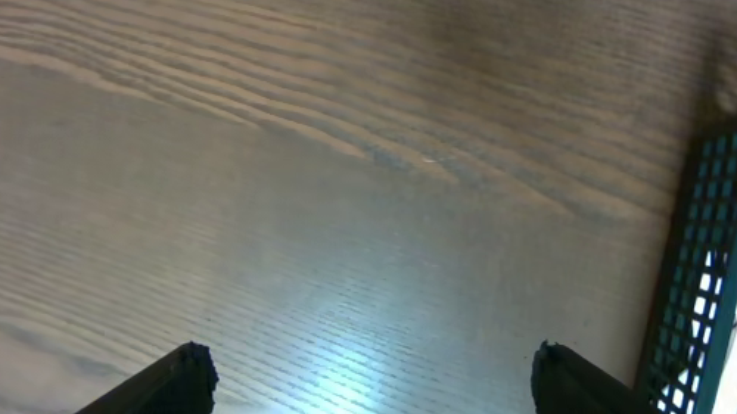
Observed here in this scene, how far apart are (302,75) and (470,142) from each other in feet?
0.392

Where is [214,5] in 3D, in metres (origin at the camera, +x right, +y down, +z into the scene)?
(-0.106, -0.139, 0.326)

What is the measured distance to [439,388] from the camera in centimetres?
31.1

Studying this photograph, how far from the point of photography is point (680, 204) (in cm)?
28.4

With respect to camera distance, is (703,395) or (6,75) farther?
(6,75)

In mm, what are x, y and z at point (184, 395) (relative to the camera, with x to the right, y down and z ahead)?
(-34, 35, 89)

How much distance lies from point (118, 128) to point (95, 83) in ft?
0.124

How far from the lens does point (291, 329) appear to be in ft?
1.057

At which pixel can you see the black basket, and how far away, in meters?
(718, 232), 0.234 meters

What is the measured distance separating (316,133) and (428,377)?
0.176m

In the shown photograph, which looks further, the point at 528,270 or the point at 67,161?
the point at 67,161

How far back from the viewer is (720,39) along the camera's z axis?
0.289 m

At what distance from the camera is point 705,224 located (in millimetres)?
248

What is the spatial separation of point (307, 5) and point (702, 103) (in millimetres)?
258

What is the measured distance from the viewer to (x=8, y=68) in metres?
0.345

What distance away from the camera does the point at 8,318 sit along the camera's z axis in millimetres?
347

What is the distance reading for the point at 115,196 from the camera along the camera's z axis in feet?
1.103

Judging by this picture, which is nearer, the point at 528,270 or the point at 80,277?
the point at 528,270
